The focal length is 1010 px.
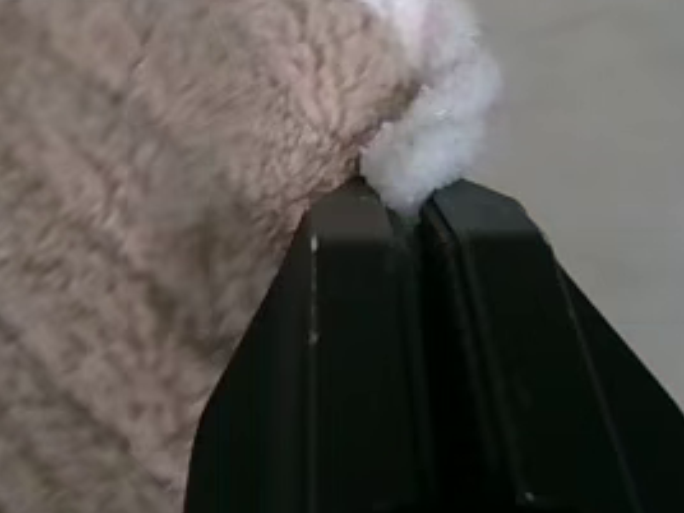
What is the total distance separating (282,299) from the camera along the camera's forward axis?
0.250 ft

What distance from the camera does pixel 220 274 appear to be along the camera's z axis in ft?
0.32

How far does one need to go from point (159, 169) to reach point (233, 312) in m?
0.02

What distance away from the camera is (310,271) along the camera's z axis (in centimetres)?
7.7

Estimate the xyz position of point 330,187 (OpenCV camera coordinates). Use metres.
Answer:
(-0.001, -0.007, 0.096)

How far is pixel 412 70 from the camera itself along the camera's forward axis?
0.321 feet

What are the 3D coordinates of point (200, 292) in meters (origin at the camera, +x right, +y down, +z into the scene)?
(-0.013, 0.003, 0.096)

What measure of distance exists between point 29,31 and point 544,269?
0.05 meters

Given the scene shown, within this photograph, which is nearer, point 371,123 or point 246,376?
point 246,376

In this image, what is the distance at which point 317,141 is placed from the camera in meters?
0.10

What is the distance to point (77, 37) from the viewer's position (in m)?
0.10

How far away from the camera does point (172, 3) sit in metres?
0.10

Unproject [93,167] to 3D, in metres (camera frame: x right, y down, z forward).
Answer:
(-0.024, -0.009, 0.098)

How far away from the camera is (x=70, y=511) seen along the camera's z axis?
0.09m

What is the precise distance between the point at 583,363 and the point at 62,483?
0.05 meters

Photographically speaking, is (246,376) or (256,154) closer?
(246,376)

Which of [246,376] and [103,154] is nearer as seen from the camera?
[246,376]

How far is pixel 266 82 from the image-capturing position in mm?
98

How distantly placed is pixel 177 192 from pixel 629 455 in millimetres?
50

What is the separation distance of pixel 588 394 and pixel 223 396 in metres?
0.02
